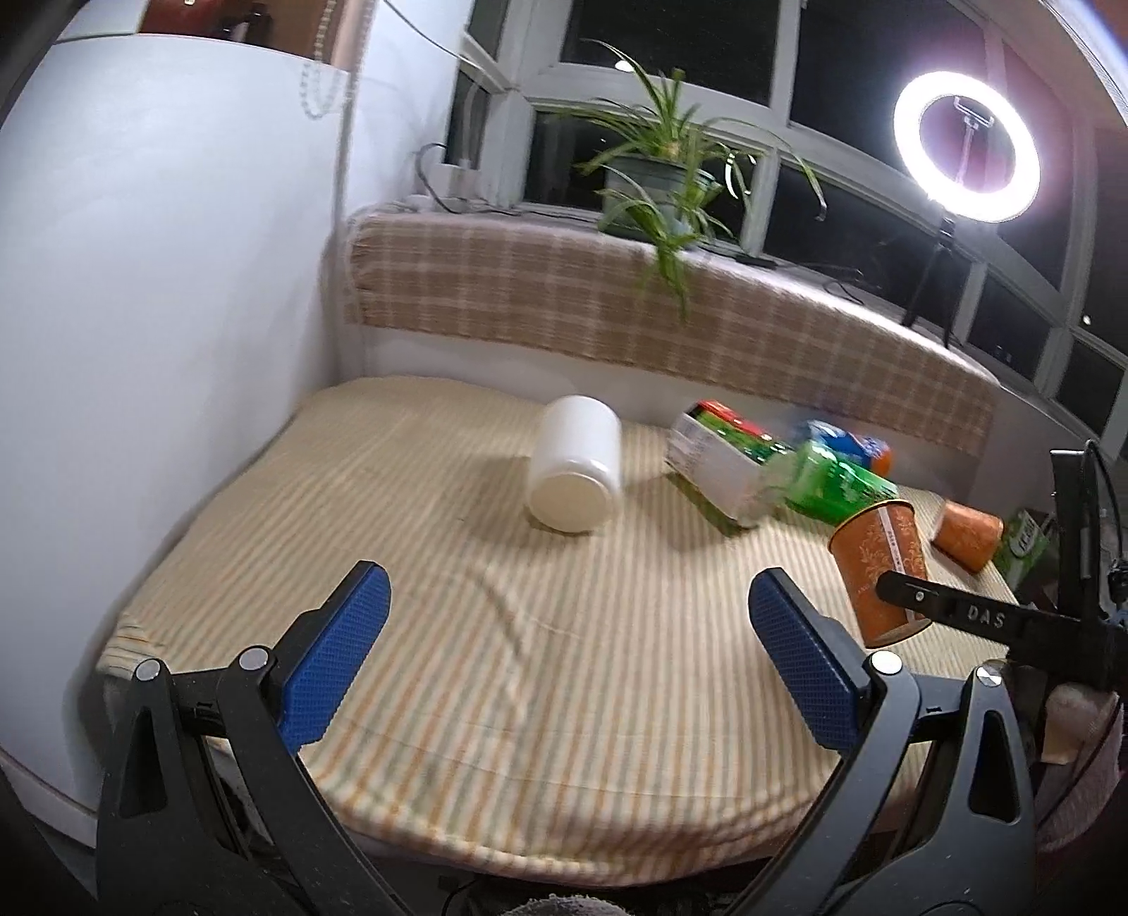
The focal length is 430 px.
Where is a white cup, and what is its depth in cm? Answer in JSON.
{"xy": [573, 491], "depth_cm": 31.2}
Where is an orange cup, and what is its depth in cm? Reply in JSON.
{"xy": [879, 539], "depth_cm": 21.2}
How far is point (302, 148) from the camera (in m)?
0.32
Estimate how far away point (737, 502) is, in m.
0.33
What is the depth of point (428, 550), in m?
0.29
